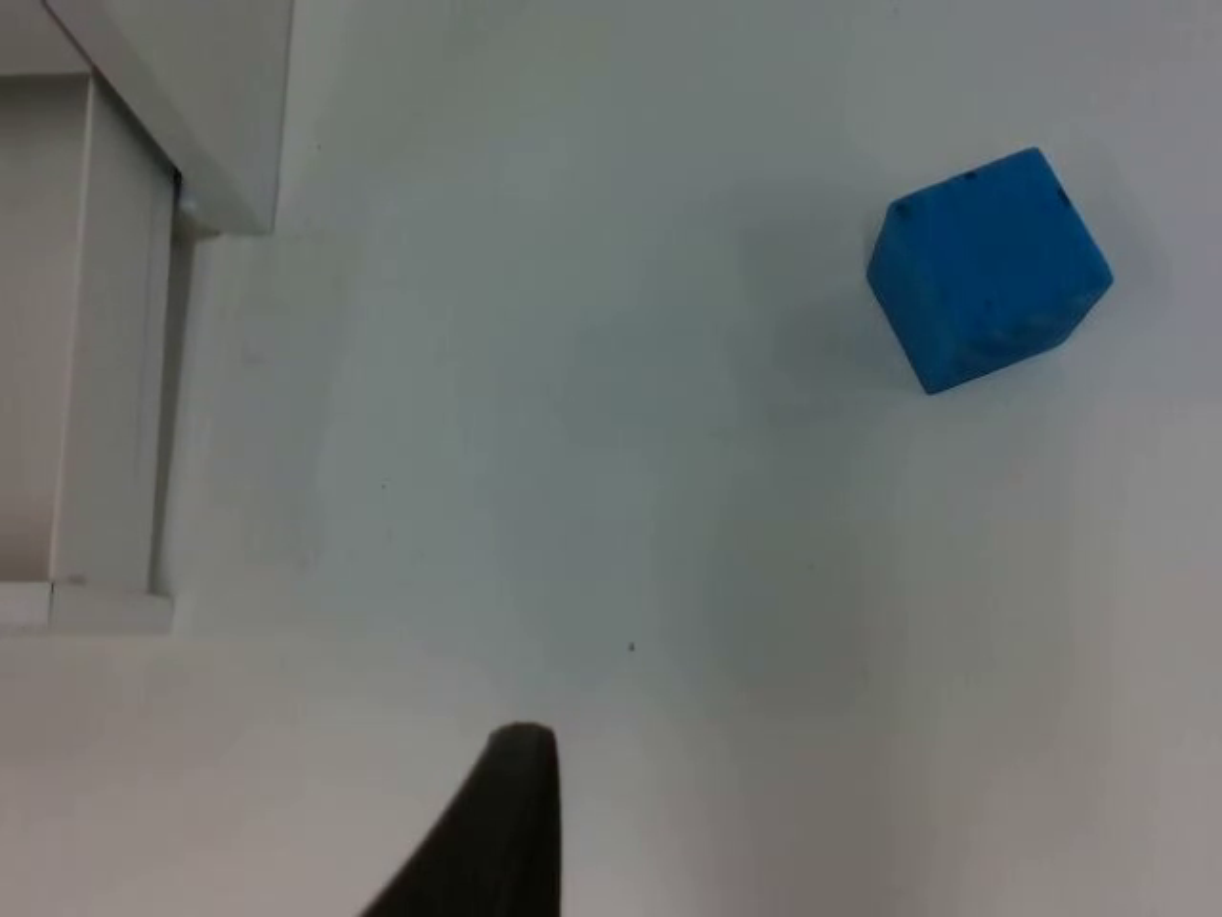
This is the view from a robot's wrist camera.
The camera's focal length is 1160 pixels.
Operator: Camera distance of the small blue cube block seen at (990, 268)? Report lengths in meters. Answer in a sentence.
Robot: Looking through the camera, the small blue cube block seen at (990, 268) is about 0.35 meters away.
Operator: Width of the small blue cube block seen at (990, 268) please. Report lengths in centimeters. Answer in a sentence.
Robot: The real width of the small blue cube block seen at (990, 268) is roughly 7 centimeters.
